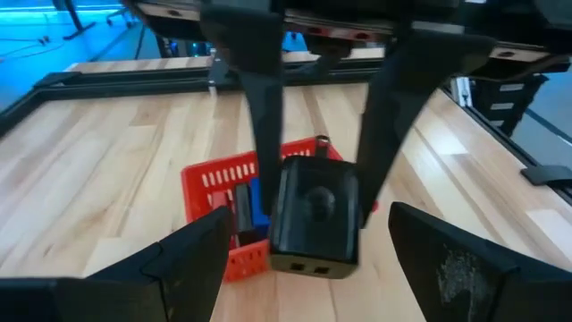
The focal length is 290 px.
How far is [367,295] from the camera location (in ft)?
0.783

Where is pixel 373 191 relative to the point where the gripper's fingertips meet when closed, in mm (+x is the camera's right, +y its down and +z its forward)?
(24, -8, 5)

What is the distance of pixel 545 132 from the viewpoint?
1.868 m

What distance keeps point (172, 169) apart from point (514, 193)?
15.97 inches

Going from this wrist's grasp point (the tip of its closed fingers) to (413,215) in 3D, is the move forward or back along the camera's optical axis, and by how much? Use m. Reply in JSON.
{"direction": "back", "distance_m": 0.018}

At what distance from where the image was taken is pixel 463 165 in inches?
14.30

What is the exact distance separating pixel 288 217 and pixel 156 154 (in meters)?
0.350

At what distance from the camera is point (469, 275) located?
66 mm

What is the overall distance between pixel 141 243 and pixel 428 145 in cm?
37.1

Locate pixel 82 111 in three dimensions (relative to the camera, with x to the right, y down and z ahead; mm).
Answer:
(-352, -90, 492)

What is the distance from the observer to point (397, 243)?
0.100m

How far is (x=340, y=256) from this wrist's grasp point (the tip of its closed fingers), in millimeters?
22

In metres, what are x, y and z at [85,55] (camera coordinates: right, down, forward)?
(-2.235, -1.200, 3.159)

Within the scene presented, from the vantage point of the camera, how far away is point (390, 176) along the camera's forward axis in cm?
35.0

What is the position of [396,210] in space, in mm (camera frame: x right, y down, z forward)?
(38, 16, 101)

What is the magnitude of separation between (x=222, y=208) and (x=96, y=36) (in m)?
4.700

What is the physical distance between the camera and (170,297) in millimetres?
60

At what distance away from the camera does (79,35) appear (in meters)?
3.762

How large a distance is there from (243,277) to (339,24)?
0.212m

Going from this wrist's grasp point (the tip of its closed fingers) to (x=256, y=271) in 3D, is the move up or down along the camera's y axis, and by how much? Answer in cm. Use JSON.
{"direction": "down", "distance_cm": 7.3}

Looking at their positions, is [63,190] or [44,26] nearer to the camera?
[63,190]

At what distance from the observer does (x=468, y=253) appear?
6.6 cm

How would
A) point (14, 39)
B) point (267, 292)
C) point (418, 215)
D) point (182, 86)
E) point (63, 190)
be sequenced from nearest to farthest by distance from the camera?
1. point (418, 215)
2. point (267, 292)
3. point (63, 190)
4. point (182, 86)
5. point (14, 39)

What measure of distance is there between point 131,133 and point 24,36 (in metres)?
4.816

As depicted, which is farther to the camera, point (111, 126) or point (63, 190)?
point (111, 126)

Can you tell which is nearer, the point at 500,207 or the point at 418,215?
the point at 418,215

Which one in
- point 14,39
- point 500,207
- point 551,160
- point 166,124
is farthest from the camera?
point 14,39
